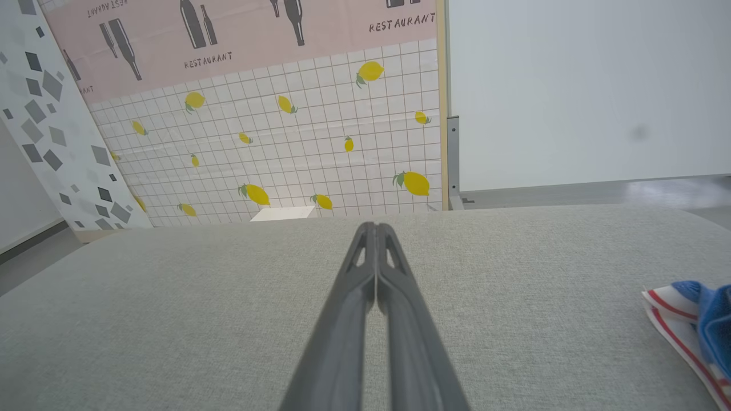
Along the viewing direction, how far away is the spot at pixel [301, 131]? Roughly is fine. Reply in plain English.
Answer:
Looking through the camera, the spot at pixel [301, 131] is about 36 in away.
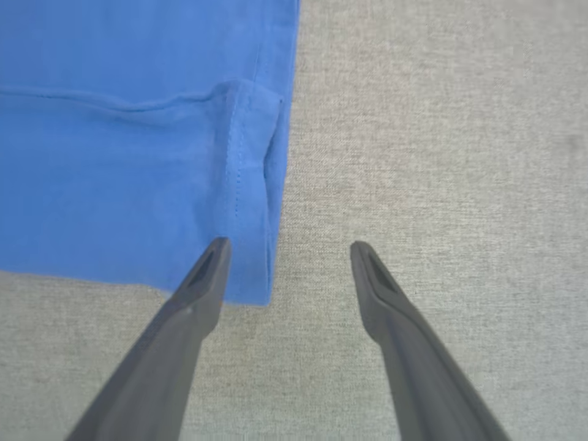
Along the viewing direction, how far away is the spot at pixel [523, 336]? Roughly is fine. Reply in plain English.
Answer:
Looking through the camera, the spot at pixel [523, 336] is about 6 in away.
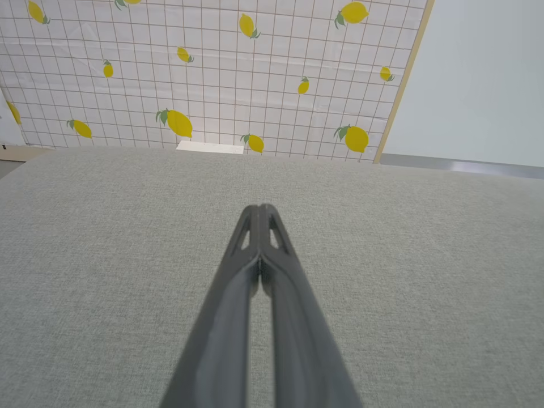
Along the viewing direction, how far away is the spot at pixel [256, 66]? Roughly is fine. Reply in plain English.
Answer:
Looking through the camera, the spot at pixel [256, 66] is about 31 in away.
